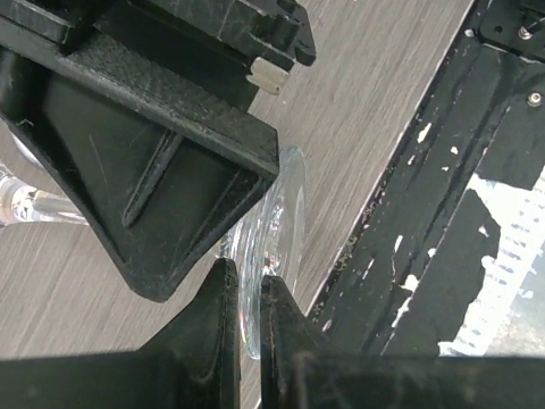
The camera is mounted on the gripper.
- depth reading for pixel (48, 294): 18.5 inches
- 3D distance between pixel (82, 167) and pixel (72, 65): 1.4 inches
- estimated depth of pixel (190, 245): 5.8 inches
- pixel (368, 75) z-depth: 17.1 inches
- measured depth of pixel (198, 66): 5.0 inches
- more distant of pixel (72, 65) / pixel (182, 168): pixel (182, 168)
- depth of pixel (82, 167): 5.2 inches
